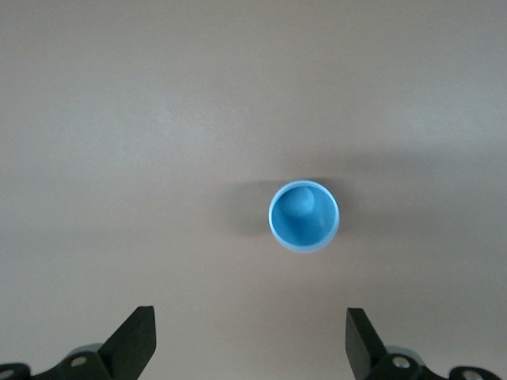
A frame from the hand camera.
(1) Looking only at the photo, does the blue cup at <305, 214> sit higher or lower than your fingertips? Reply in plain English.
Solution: In the photo, the blue cup at <305, 214> appears higher than the fingertips.
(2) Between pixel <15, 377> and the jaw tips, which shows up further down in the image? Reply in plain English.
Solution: Pixel <15, 377> is further down in the image.
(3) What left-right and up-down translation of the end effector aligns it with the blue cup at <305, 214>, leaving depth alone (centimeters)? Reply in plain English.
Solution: The move is 5.8 cm right and 2.2 cm up.
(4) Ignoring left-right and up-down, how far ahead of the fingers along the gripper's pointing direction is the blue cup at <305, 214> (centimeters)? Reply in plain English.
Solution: About 29.4 cm along the axis.
